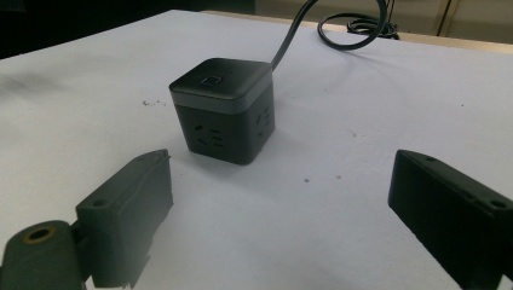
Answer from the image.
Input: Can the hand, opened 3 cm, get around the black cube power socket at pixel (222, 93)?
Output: no
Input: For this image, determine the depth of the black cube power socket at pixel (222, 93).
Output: about 166 mm
